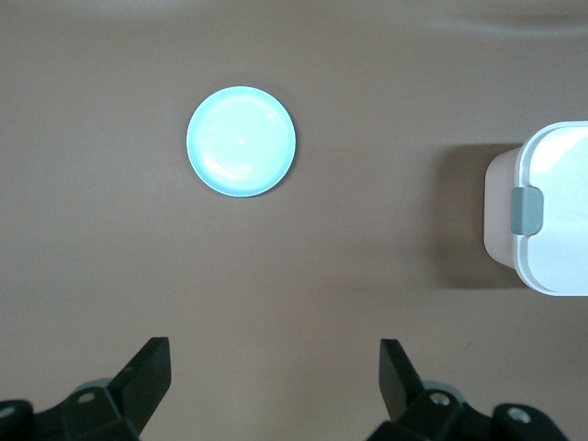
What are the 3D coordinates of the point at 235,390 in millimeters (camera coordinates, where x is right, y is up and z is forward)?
(-113, -304, 651)

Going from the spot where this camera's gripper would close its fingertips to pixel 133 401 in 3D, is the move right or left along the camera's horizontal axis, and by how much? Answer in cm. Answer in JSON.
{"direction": "left", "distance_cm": 4.5}

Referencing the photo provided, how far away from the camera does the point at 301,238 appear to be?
63.3cm

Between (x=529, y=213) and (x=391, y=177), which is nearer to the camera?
(x=529, y=213)

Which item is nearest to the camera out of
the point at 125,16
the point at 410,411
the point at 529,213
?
the point at 410,411

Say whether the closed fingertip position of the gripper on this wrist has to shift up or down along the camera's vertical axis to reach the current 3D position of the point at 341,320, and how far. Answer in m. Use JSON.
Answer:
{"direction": "down", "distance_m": 0.111}

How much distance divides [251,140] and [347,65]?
211mm

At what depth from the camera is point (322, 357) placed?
0.648 metres

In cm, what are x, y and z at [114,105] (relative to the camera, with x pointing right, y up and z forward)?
(-31.8, 20.8, 61.6)

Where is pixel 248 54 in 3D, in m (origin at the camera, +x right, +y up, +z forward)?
(-0.084, 0.293, 0.612)

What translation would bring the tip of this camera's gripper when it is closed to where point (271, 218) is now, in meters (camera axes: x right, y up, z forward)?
(-0.035, 0.073, 0.466)

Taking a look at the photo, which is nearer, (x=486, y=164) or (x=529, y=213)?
(x=529, y=213)

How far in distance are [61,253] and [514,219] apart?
73.9cm

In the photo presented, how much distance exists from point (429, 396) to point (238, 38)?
64.2cm

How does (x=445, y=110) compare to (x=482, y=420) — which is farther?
(x=445, y=110)

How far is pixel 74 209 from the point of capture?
628mm

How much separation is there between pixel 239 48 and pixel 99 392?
61.7 centimetres

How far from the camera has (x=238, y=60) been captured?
612 mm

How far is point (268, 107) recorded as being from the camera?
60.8 cm

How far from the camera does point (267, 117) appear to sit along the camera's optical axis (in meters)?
0.613

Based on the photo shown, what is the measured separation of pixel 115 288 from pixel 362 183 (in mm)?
481

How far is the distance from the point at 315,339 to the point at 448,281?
26.2 centimetres

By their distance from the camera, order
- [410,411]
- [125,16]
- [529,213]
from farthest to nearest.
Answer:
1. [125,16]
2. [529,213]
3. [410,411]

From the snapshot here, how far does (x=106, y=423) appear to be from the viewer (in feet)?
0.297

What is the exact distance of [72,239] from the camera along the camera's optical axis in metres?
0.631

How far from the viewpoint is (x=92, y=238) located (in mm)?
631

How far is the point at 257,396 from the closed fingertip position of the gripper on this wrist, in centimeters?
55.4
